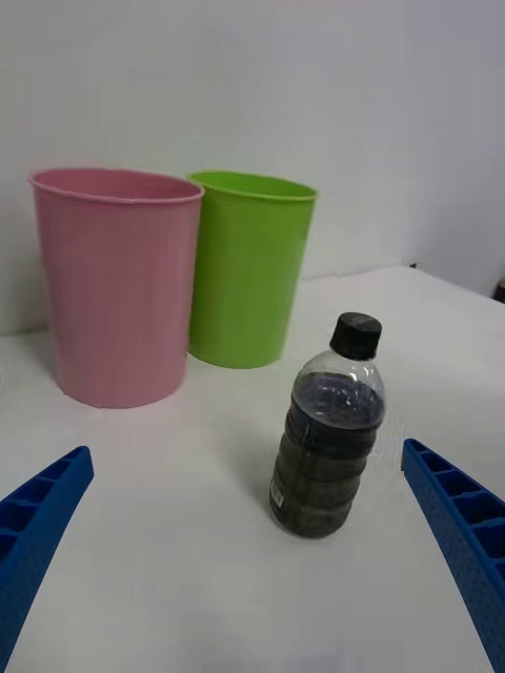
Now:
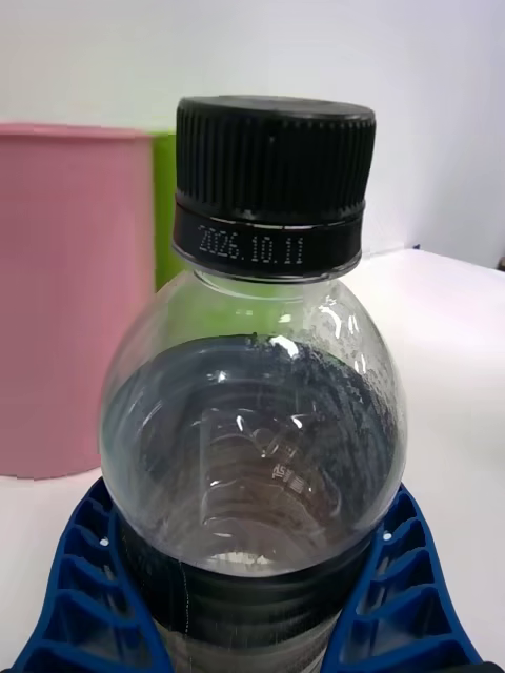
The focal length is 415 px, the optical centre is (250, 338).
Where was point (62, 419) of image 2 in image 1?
[127, 367]
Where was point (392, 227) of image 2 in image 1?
[391, 246]
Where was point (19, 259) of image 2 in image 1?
[119, 267]
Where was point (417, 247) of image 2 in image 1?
[413, 266]
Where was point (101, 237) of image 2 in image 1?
[167, 256]
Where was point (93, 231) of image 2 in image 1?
[162, 253]
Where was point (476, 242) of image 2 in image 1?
[472, 263]
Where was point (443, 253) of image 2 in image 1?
[438, 272]
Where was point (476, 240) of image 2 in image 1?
[472, 261]
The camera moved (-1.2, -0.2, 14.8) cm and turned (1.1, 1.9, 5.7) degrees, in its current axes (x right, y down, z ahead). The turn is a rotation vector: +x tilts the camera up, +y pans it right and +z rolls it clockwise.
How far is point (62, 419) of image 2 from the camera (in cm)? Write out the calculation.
In image 1: (127, 367)
Lens distortion: small
Without the rotation = (127, 367) rotated by (-1.1, -1.9, -5.7) degrees = (116, 388)
Shift in x = 116 − 62 = 54 px
Pixels from centre = 116 − 250 = -134 px
Depth = (focal length × move right − pixels from centre × move ahead) ÷ shift = (415 × (-1.2) − (-134) × 14.8) ÷ 54 = (-498 − (-1983.2)) ÷ 54 = 1485.2 ÷ 54 = 27.5 cm
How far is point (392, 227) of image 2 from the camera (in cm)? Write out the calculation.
In image 1: (391, 246)
Lens distortion: small
Without the rotation = (391, 246) rotated by (-1.1, -1.9, -5.7) degrees = (366, 243)
Shift in x = 366 − 392 = -26 px
Pixels from centre = 366 − 250 = 116 px
Depth = (focal length × move right − pixels from centre × move ahead) ÷ shift = (415 × (-1.2) − 116 × 14.8) ÷ (-26) = (-498 − 1716.8) ÷ (-26) = -2214.8 ÷ (-26) = 85.2 cm
